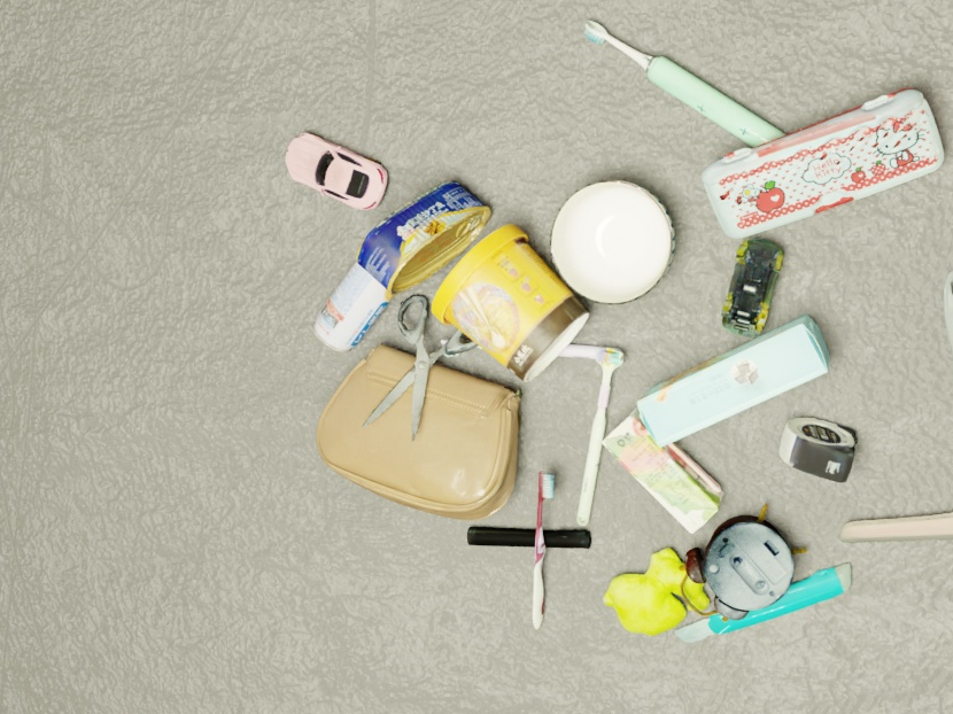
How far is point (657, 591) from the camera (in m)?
1.032
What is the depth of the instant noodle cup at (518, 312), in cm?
101.4
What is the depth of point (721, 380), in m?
0.953
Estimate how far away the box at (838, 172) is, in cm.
93.2
